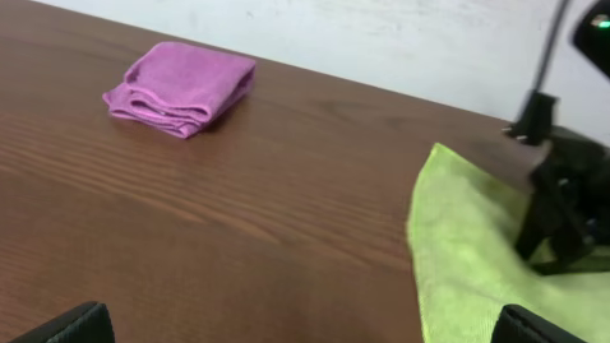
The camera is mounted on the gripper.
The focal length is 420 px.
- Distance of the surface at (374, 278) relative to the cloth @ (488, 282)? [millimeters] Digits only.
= 89
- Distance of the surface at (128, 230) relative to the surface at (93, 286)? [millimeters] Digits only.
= 54
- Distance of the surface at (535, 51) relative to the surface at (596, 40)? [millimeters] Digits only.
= 360
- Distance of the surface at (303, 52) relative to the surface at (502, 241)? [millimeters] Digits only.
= 410
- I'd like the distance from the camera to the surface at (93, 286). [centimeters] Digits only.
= 27.0
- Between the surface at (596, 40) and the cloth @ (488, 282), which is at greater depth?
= cloth @ (488, 282)
